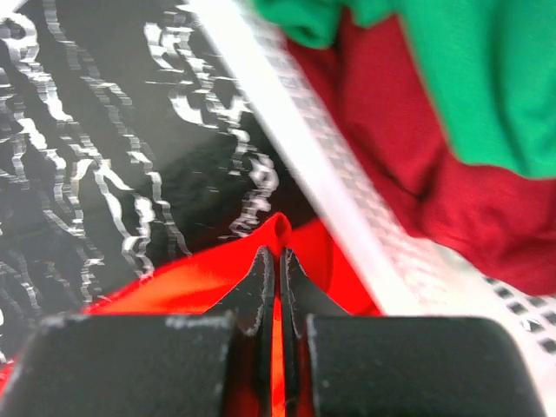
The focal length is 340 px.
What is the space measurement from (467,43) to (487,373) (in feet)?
0.446

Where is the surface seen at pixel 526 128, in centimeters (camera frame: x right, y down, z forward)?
(9.5, -3.3, 13.1)

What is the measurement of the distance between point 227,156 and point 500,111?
0.581 feet

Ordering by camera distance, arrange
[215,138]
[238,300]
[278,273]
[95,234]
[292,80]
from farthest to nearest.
[95,234], [215,138], [292,80], [278,273], [238,300]

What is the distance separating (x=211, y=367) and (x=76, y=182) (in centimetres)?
31.1

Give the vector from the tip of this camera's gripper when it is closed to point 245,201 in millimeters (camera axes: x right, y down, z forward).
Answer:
(-26, -28, 111)

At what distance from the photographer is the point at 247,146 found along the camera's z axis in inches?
9.89

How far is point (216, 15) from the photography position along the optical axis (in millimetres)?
133

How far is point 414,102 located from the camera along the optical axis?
0.481ft

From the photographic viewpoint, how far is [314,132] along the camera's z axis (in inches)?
5.43

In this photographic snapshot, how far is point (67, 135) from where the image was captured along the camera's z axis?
28.1 centimetres

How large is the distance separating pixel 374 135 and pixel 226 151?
13.1 centimetres

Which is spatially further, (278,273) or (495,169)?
(495,169)

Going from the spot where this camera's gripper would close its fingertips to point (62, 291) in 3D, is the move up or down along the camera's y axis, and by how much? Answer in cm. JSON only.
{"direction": "down", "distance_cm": 5.5}

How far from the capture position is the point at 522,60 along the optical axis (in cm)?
12.4

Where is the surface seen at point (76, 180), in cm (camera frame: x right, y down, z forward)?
(-17.6, -2.7, 28.9)

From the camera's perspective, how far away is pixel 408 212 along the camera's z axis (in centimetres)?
16.8

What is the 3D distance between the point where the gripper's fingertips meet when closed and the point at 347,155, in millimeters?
55

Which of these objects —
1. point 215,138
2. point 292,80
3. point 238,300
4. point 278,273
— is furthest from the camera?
point 215,138

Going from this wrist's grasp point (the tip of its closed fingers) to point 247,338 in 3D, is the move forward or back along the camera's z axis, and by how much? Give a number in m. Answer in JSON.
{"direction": "back", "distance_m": 0.108}

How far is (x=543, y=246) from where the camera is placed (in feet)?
0.515

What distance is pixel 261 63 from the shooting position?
13.4cm

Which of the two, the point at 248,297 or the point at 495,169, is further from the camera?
the point at 495,169

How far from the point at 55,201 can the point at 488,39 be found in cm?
33.2

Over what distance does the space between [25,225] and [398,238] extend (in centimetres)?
32.7

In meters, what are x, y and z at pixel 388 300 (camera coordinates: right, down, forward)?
(0.047, 0.039, 0.150)

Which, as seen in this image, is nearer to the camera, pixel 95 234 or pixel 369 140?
pixel 369 140
